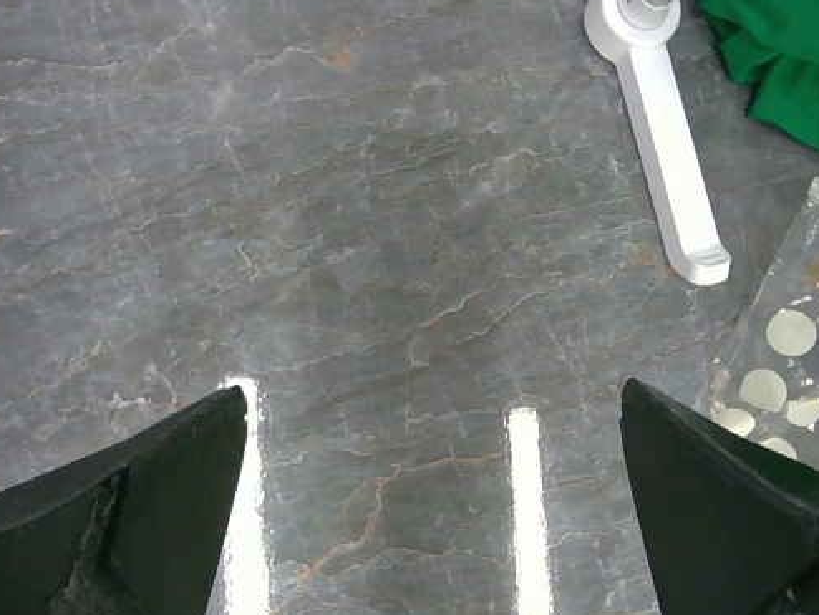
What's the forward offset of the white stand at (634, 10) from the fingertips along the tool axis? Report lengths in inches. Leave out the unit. 13.1
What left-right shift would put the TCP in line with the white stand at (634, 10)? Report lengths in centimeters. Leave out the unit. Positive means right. 12.6
